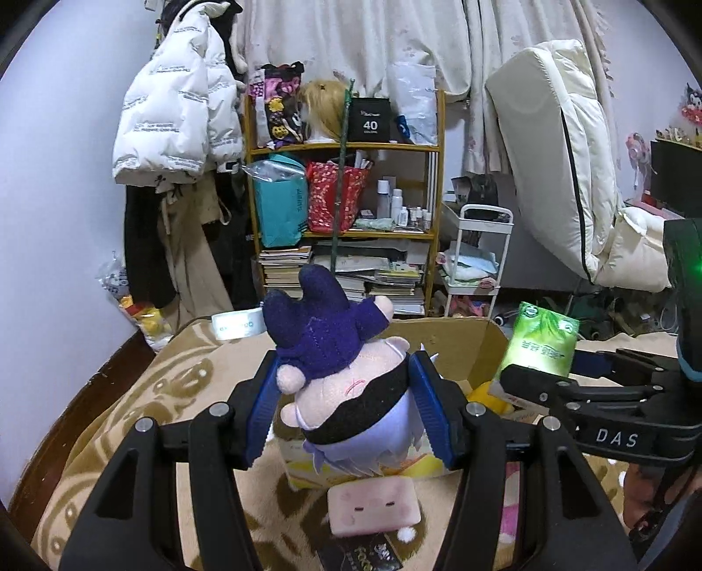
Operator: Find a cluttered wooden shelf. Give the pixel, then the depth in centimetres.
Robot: (342, 198), 90.0 centimeters
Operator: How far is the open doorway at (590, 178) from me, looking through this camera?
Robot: open doorway not visible
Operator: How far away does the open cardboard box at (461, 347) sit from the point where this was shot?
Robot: 32.0 centimeters
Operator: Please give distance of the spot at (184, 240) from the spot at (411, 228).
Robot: 86.3 centimeters
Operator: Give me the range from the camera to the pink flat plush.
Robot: 16.7 centimeters
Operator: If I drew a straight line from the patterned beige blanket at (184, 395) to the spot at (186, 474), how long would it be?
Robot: 13.1 centimeters
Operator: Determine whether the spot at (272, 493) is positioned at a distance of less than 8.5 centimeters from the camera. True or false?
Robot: false
